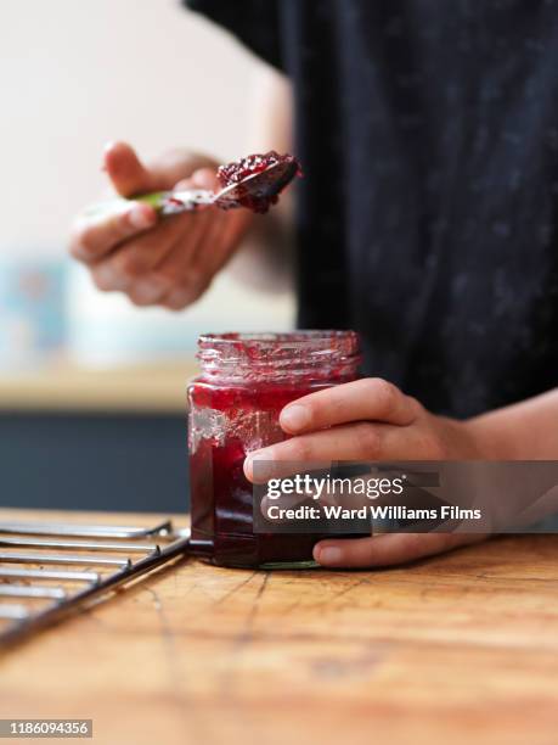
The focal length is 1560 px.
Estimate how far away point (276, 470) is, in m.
0.616
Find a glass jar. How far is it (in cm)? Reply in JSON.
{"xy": [252, 426], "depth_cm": 62.7}
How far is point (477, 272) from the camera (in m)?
0.876
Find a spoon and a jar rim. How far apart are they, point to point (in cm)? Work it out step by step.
Spoon: pixel (225, 197), depth ≈ 67.6 cm
Jar rim: pixel (279, 354), depth ≈ 63.4 cm
Gap across the image ≈ 7.2 cm
Depth gap = 67.6 - 63.4 = 4.2 cm
Distance = √(gap across the image² + depth gap²) = √(7.2² + 4.2²) = 8.3 cm
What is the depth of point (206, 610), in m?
0.573
